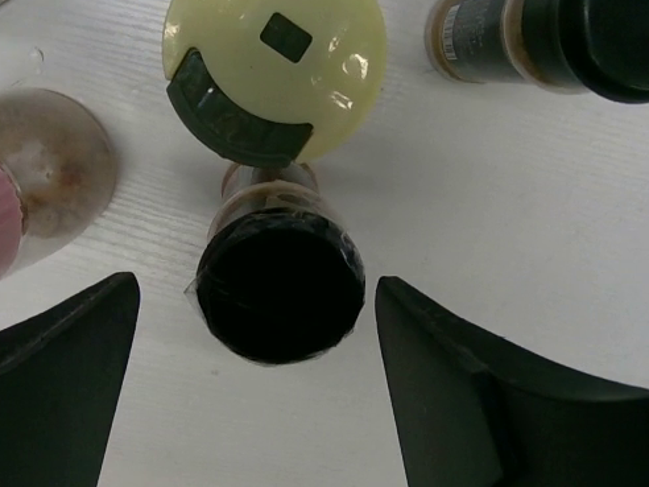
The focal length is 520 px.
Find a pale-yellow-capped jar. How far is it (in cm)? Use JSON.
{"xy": [276, 32], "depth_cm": 10.3}
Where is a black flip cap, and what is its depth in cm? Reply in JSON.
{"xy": [282, 280], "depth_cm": 11.9}
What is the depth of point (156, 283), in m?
0.23
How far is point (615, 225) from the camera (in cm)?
23.0
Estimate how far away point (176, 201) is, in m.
0.22
